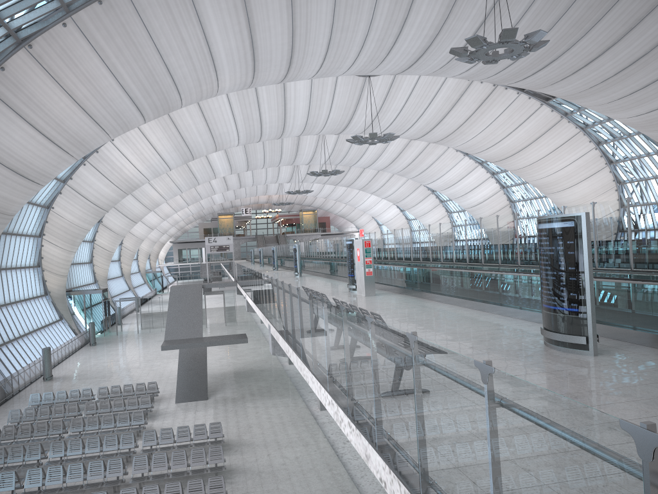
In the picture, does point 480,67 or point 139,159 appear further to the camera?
point 139,159

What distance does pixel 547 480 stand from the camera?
83.5 inches

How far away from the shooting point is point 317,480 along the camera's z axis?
16.2 m

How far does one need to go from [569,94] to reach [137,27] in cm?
2703

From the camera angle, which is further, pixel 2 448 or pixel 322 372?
pixel 2 448

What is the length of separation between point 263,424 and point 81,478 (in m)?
7.20

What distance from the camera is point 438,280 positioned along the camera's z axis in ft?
50.3

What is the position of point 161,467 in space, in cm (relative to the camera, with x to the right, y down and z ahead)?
(-485, 638, 1652)

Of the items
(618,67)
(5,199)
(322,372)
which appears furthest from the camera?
(618,67)

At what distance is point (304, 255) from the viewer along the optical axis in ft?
155

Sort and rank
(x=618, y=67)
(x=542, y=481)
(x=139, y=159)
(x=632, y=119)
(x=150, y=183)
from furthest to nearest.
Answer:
(x=150, y=183)
(x=139, y=159)
(x=632, y=119)
(x=618, y=67)
(x=542, y=481)

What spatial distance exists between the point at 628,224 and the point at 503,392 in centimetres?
921

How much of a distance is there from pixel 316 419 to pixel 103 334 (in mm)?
33391

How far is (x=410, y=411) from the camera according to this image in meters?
3.63

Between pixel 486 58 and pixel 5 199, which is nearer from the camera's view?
pixel 486 58

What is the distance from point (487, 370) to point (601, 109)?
4081 centimetres

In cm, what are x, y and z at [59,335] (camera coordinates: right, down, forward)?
(-2018, 661, 4266)

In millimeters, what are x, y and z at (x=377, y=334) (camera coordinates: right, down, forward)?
(364, 653, 4271)

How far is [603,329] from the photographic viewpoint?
8724 mm

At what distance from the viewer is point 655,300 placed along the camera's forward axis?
25.6ft

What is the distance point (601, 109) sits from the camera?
3825 centimetres

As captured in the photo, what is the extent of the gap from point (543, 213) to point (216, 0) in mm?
17711

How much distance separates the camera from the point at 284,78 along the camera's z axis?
32303mm
